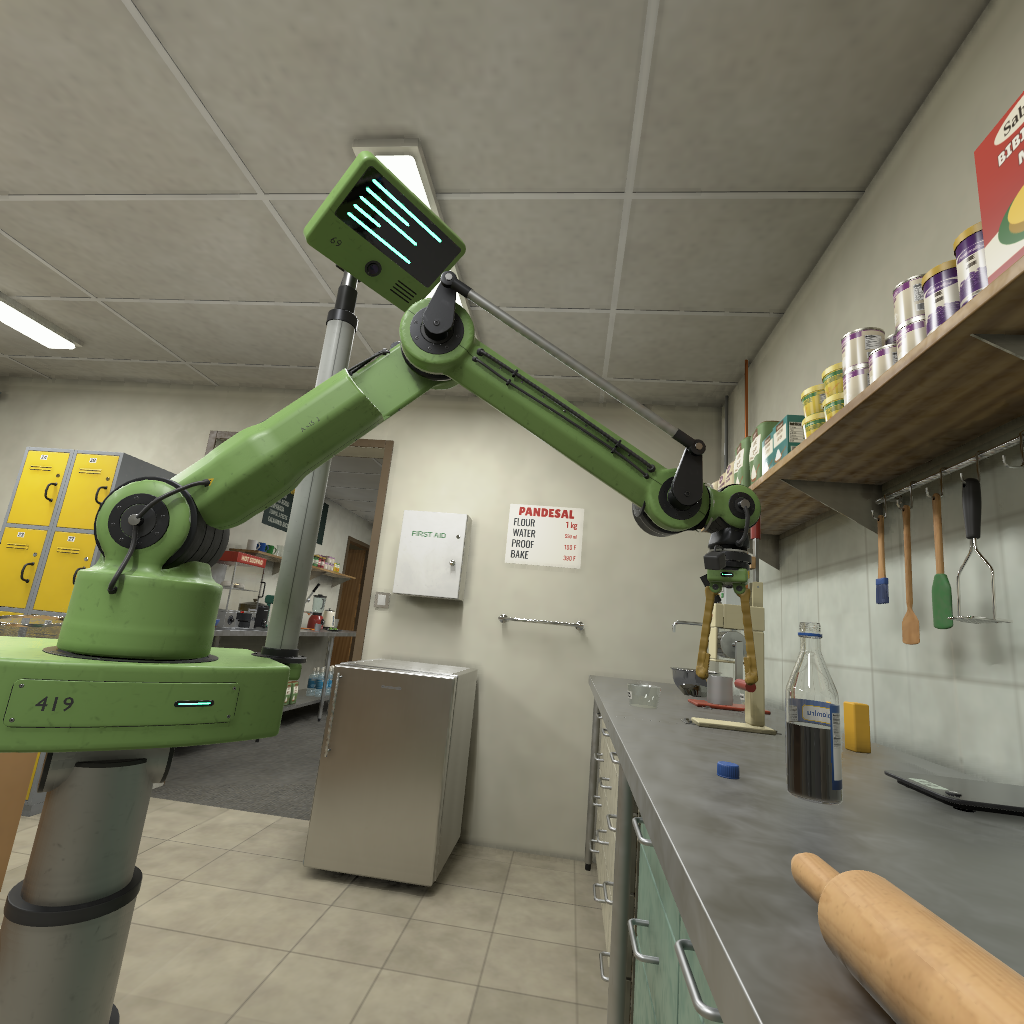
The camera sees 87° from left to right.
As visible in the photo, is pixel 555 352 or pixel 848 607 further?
pixel 848 607

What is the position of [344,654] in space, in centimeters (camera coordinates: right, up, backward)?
(-242.2, -206.1, -777.6)

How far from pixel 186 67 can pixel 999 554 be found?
2.190m

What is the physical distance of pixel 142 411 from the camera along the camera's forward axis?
3479 mm

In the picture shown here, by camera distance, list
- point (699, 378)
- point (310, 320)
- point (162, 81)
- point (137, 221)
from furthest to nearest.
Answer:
1. point (699, 378)
2. point (310, 320)
3. point (137, 221)
4. point (162, 81)

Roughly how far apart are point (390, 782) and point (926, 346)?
7.501 feet

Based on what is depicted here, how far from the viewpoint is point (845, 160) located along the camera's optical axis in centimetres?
149.4

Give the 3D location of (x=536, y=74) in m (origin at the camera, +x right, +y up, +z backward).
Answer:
(0.061, 1.095, -1.345)

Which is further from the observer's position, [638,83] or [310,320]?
[310,320]

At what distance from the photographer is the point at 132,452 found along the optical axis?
341.8 cm

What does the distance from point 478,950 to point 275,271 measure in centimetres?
266.3

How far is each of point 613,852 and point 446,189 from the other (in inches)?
85.94

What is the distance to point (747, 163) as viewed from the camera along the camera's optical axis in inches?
60.34

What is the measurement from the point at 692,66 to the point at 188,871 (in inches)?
125.01

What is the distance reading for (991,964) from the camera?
240 mm

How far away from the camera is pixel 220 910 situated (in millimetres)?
1908

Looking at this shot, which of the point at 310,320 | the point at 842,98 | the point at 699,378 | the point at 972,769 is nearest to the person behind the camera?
the point at 972,769

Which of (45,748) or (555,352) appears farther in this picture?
(555,352)

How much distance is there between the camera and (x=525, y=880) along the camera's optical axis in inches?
93.28

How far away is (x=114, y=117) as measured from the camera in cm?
158.4

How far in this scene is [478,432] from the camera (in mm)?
3200

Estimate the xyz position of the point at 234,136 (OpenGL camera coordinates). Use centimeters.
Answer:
(-83.0, 112.3, -160.8)

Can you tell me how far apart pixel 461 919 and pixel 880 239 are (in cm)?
261.8
